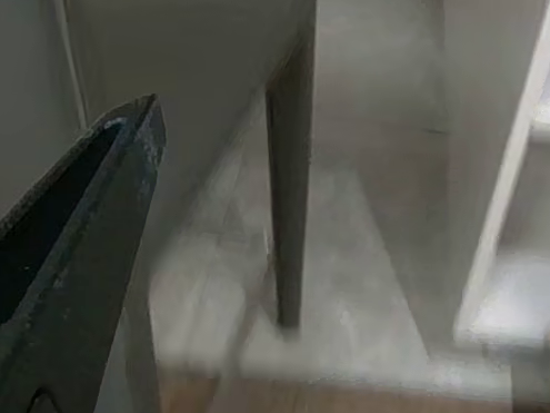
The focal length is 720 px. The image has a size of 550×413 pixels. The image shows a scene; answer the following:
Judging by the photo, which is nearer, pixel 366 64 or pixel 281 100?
pixel 281 100

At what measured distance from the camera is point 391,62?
1.51m

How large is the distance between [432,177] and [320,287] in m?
0.32

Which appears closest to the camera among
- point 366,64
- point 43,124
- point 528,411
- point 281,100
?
point 43,124

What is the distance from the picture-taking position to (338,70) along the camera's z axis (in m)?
1.48

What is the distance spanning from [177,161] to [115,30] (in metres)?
0.15

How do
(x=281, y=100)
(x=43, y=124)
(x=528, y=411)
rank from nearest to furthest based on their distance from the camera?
(x=43, y=124)
(x=281, y=100)
(x=528, y=411)

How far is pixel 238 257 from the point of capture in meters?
1.11

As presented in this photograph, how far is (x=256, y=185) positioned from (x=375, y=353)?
372 mm

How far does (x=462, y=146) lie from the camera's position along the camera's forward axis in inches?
38.94

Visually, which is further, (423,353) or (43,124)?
(423,353)

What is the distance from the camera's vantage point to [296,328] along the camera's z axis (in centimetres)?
101.7

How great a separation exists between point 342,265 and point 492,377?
0.917 ft

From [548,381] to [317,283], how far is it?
35.5 centimetres

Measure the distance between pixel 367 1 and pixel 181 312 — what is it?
97.5cm

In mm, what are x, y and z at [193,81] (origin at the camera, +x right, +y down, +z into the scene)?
(-53, -86, 500)

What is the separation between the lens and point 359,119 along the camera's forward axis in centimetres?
136.3

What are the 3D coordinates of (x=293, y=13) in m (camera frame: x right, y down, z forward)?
(0.017, -0.159, 0.588)

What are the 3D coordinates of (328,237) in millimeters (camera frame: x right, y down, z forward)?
(90, 48, 1145)

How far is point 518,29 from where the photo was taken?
688mm

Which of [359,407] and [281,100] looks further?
[359,407]

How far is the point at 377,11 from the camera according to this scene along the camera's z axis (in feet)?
5.43

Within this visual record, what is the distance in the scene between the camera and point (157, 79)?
1.630ft
